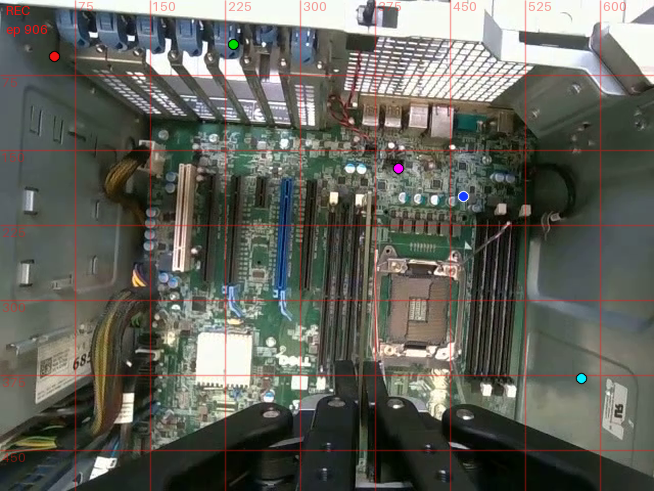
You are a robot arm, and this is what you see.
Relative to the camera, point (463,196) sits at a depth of 339 millimeters.
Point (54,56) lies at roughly 220 millimeters from the camera.
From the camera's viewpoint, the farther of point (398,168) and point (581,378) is point (398,168).
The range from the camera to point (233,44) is 211 millimeters.
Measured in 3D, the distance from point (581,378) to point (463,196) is 160 millimeters.
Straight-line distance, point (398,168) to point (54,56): 243 millimeters.
